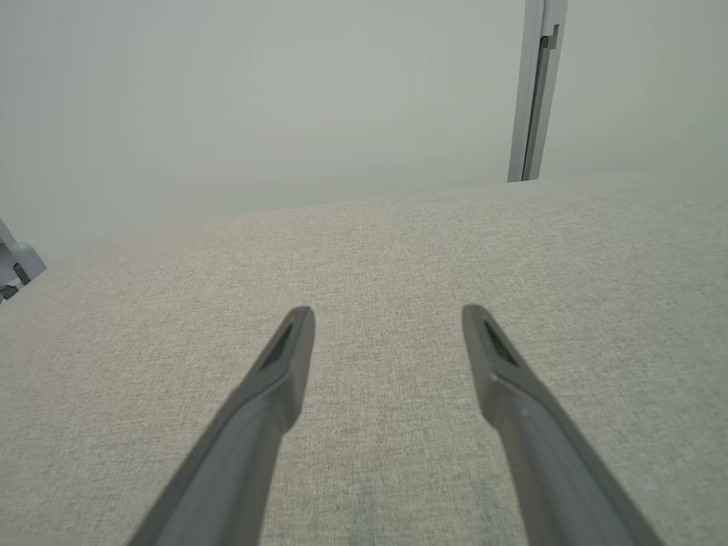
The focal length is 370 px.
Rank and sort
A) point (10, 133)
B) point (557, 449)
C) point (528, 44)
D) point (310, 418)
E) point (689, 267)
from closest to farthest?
point (557, 449)
point (310, 418)
point (689, 267)
point (528, 44)
point (10, 133)

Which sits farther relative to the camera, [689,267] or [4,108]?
[4,108]

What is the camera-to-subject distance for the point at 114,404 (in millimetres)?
212

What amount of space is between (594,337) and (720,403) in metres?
0.063

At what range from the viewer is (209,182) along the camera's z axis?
2.308ft

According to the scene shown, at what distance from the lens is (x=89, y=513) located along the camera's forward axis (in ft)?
0.536

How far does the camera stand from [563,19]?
0.571 m

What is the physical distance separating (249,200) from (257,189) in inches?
1.10

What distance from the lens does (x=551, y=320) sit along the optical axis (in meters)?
0.209

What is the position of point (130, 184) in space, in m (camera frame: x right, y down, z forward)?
(-0.417, -0.158, 0.706)

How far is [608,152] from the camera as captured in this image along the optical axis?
68.1cm

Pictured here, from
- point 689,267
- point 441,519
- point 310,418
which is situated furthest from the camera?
point 689,267

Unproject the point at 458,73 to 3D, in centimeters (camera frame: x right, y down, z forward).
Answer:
(15.6, -32.8, 61.0)

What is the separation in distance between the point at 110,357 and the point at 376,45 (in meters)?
0.563

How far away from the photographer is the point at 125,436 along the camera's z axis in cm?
19.4

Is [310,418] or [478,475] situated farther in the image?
[310,418]

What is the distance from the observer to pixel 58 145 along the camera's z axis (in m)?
0.665

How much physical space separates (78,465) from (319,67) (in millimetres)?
598

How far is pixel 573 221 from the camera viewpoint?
0.994ft

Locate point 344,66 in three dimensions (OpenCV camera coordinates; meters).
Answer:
(-0.029, -0.327, 0.604)

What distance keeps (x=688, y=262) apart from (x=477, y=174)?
0.497 metres

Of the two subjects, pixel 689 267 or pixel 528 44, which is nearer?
pixel 689 267

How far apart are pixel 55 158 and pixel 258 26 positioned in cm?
42.5
